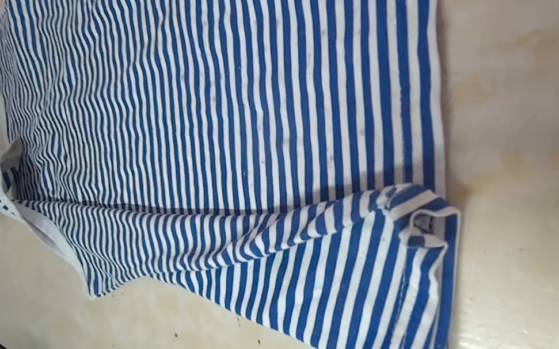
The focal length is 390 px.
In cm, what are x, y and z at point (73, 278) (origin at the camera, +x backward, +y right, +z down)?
(-40.1, -20.8, 10.1)

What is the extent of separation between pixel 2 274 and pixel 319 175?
1.775ft

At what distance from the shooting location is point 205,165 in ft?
0.835

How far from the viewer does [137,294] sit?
0.327 m

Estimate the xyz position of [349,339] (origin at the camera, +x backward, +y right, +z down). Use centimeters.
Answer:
(-19.3, 3.6, 8.0)

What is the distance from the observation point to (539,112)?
0.138 metres

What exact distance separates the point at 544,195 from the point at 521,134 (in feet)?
0.075

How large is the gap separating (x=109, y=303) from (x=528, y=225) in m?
0.347

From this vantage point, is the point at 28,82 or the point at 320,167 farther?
the point at 28,82

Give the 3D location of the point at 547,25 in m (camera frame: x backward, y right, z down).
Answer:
(-0.135, 0.095, -0.049)

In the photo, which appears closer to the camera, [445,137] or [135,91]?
[445,137]

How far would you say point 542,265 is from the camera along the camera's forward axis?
13.9 centimetres

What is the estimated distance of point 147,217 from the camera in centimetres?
29.6

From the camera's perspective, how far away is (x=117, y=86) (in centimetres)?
31.3

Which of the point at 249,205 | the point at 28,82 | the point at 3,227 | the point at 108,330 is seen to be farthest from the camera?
the point at 3,227

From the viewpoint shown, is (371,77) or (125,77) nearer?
(371,77)

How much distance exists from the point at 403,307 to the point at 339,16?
0.432 feet

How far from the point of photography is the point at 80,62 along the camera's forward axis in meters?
0.353

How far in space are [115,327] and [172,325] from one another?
9.3 centimetres

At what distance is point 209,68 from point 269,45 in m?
0.049

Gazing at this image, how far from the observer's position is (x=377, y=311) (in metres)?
0.182

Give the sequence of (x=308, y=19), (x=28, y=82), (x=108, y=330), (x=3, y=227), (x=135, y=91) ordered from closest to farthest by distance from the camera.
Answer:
(x=308, y=19) → (x=135, y=91) → (x=108, y=330) → (x=28, y=82) → (x=3, y=227)

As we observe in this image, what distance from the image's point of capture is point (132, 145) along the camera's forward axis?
30.9cm
